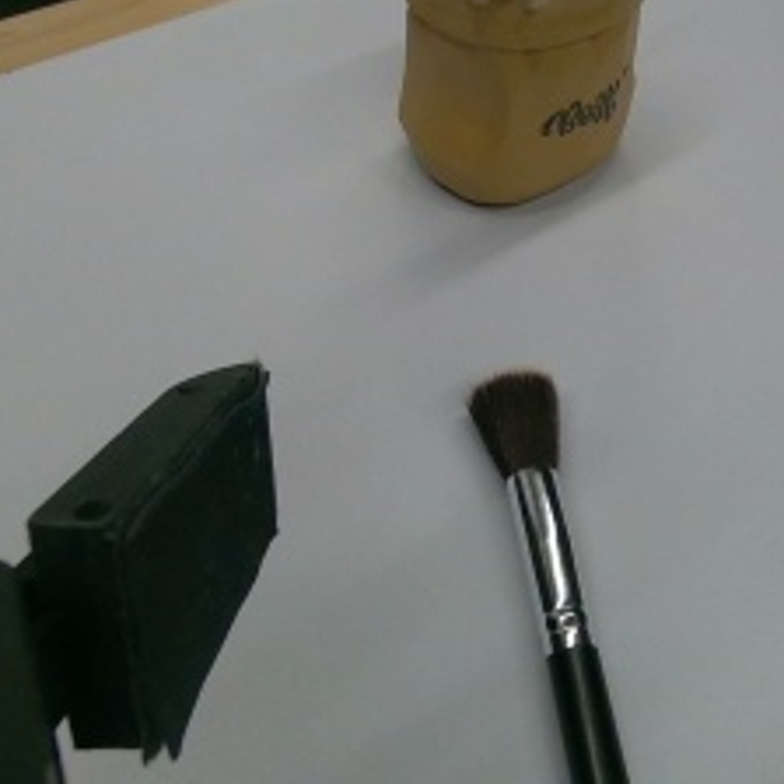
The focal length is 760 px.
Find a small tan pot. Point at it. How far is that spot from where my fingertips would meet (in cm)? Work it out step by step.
Where the fingertips would meet: at (542, 413), depth ≈ 11.4 cm
Small tan pot: at (519, 75), depth ≈ 23.2 cm
Forward = object depth - fingertip depth = 23.2 - 11.4 = 11.8 cm
Right of the fingertips ≈ 0.3 cm
Down from the fingertips ≈ -9.5 cm
Straight-line distance = √(forward² + right² + down²) = √(11.8² + 0.3² + (-9.5)²) = 15.2 cm
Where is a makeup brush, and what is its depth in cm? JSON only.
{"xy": [516, 404], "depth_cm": 20.4}
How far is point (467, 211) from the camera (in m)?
0.271
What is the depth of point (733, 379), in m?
0.224
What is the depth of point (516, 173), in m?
0.256
